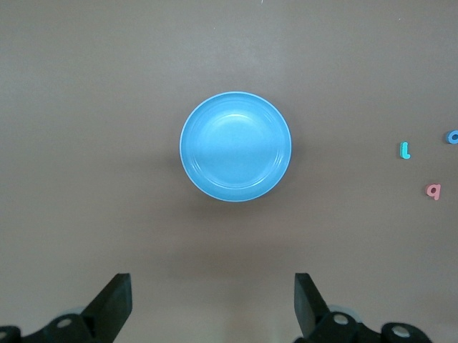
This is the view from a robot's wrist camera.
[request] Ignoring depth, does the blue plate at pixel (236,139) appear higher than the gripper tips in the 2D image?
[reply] Yes.
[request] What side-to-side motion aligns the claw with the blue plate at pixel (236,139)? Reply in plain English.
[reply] Compared with the fingertips, the blue plate at pixel (236,139) sits off to the side by 0.019 meters to the right.
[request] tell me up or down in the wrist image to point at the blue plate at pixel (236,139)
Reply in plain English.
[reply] In my own camera frame, to point at the blue plate at pixel (236,139) I have to go up.
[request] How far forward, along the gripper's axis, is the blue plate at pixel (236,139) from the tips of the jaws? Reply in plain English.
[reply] Counting only the direction the gripper points, the blue plate at pixel (236,139) is ahead of the jaw tips by 0.348 meters.
